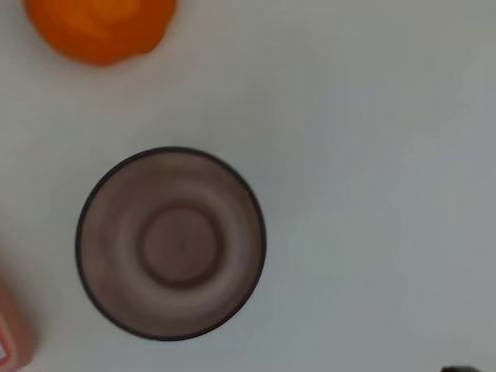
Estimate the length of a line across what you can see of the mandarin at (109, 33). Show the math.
Actual span ≈ 6.0 cm
Endpoints: (38, 33), (165, 33)
Apparent span = 165 − 38 = 127 px
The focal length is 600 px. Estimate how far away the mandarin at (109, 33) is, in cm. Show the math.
Depth = focal length × actual span / apparent span = 600 × 6.0 / 127 = 28.3 cm
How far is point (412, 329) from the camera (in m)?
0.330
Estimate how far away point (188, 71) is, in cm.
31.9
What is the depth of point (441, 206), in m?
0.328
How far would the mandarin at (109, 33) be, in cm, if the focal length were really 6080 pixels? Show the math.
Depth = focal length × actual span / apparent span = 6080 × 6.0 / 127 = 287.2 cm
